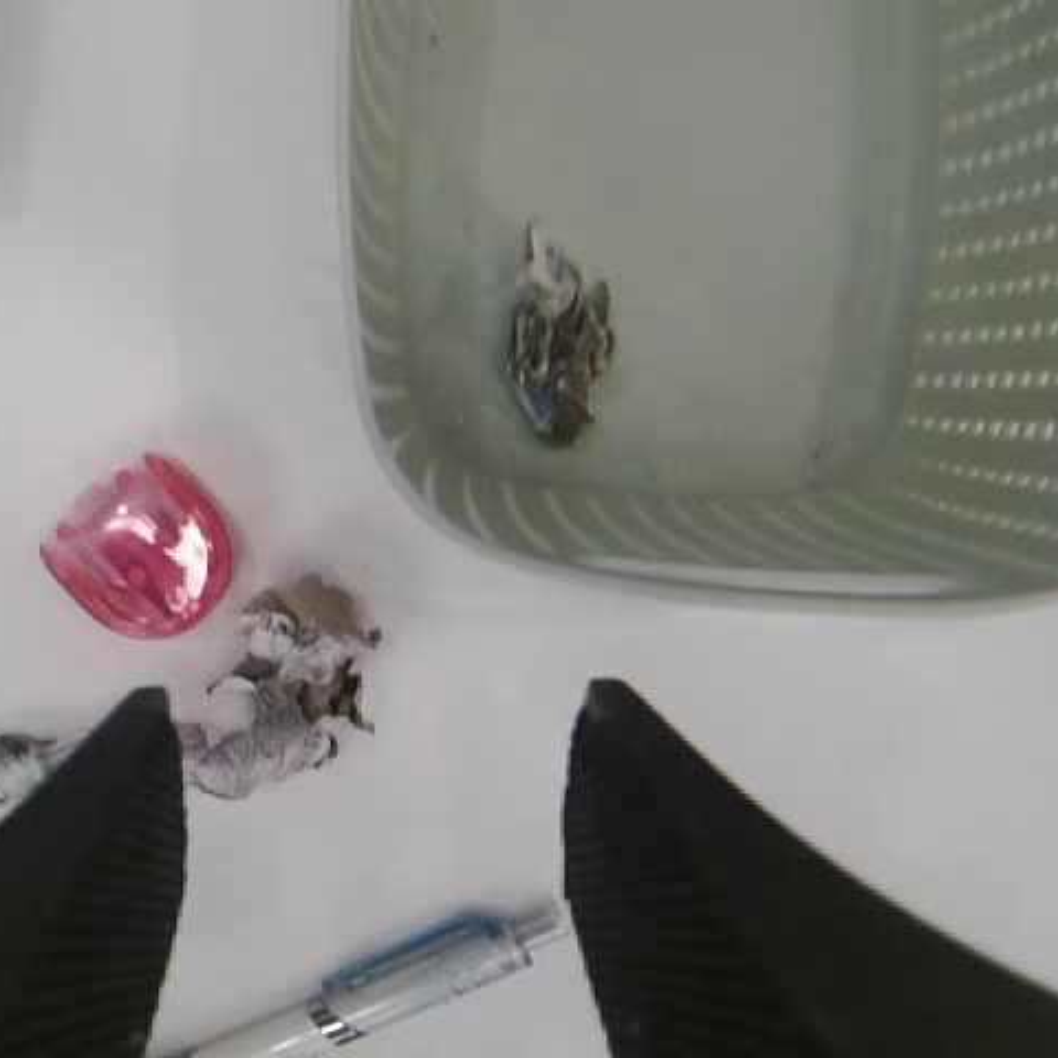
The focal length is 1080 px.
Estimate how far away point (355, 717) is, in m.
0.249
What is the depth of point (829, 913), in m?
0.075
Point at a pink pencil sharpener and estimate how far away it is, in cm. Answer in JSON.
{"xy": [137, 549], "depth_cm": 25.0}
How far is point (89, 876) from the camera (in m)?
0.085
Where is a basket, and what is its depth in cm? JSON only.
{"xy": [992, 265], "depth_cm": 24.6}
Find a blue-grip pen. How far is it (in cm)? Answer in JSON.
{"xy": [378, 992], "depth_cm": 25.8}
